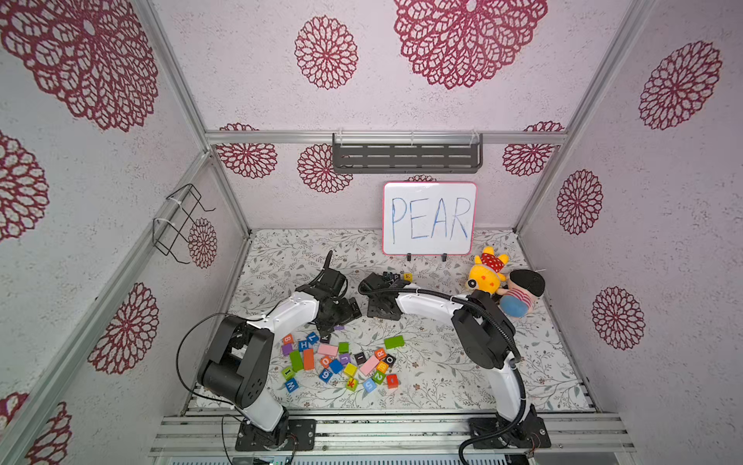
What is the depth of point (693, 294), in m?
0.608
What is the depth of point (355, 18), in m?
0.722
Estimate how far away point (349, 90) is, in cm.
84.9
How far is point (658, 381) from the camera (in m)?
0.682
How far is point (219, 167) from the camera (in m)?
1.021
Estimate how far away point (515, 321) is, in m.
0.965
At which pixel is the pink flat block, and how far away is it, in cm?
(330, 349), 91.1 cm
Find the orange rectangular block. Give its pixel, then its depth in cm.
(308, 353), 89.3 cm
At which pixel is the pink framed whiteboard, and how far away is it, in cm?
(420, 218), 108.6 cm
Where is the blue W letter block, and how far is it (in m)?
(291, 385), 0.823 m
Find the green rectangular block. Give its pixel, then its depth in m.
(395, 341), 0.920 m
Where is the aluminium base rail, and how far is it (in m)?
(174, 433), 0.766 m
